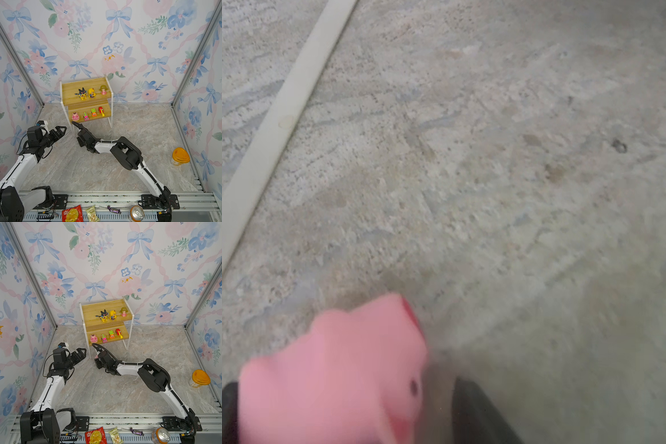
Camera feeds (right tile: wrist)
Q: Need to know the nearer one: the pink pig at (334,387) or the spot at (313,58). Answer in JSON.
A: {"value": "pink pig at (334,387)"}
Q: What's the length of the vector from the pink pig at (334,387) to the spot at (467,51)? (Unit: centimeters) Answer in JSON.
A: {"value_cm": 13.0}
Q: The spot at (296,283) from the spot at (286,127), distance? (Unit: centimeters) Answer in JSON.
A: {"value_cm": 5.4}
Q: Which is nearer in depth, the spot at (296,283) or the spot at (467,51)? Answer in JSON.
A: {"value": "spot at (296,283)"}
Q: Checking: how far is the spot at (286,127) from my camera right now? (Unit: centimeters) Answer in JSON.
A: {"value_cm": 12.9}
Q: How far does the spot at (336,292) lie from the point of view of this shot? (Unit: centimeters) Answer in JSON.
A: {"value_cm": 11.2}
